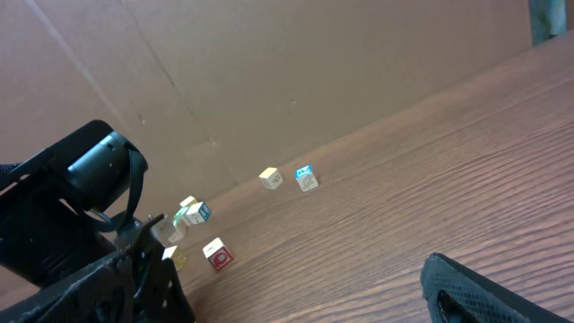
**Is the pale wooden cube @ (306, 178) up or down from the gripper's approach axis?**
down

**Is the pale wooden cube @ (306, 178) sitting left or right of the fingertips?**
right

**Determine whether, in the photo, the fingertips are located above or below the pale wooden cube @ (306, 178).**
below

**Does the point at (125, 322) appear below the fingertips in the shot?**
yes

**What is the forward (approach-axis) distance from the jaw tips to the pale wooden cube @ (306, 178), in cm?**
36.5 cm

